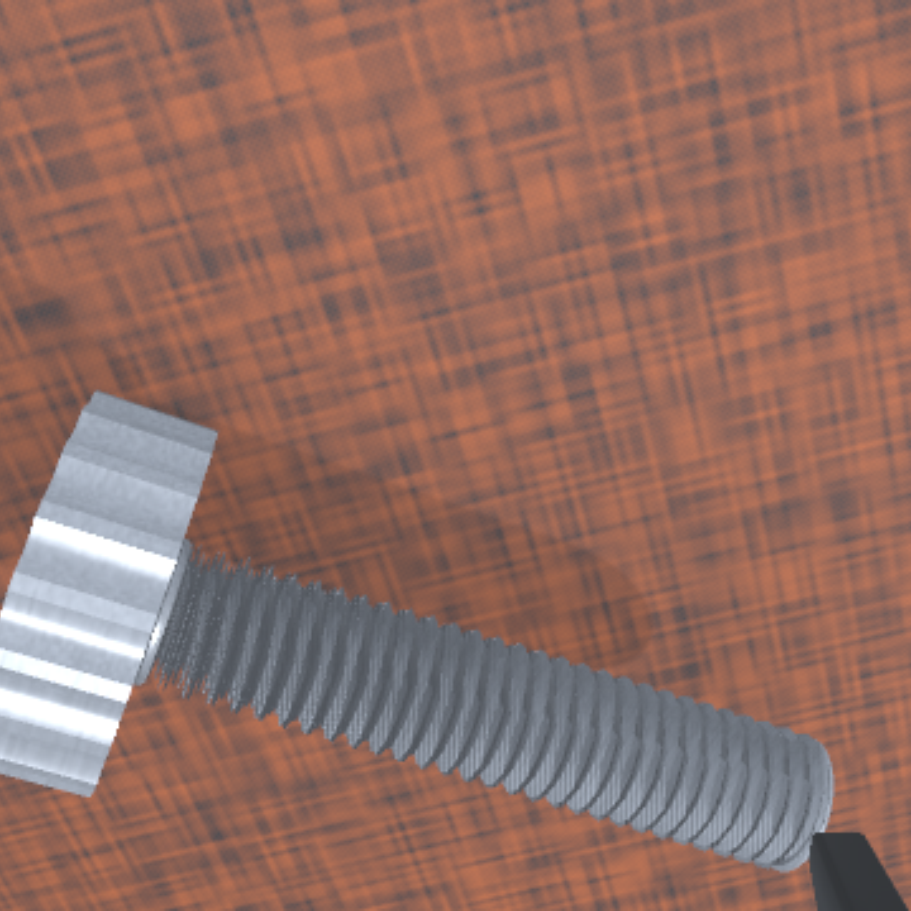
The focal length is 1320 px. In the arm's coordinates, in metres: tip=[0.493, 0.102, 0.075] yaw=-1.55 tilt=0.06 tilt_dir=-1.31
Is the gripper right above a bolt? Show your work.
Bolt: pixel (340, 669)
Where the gripper would land: (404, 634)
Gap right in the picture ≈ -0.008 m
Gap up in the picture ≈ -0.003 m
Picture right, in the arm's axes = (cos(yaw), sin(yaw)) = (cos(-1.55), sin(-1.55)) = (0.021, -1.000)
Picture up, in the arm's axes = (-sin(yaw), cos(yaw)) = (1.000, 0.021)
Move = gap right × picture right + gap up × picture up = -0.008 × (0.021, -1.000) + (-0.003) × (1.000, 0.021) = (-0.003, 0.008) m
New position = tip + move = (0.493, 0.102) + (-0.003, 0.008) = (0.490, 0.110) m
Length of the move = √((-0.003)² + 0.008²) = 0.009 m
Lined up (within 0.02 m)? 0.009 < 0.02, so yes
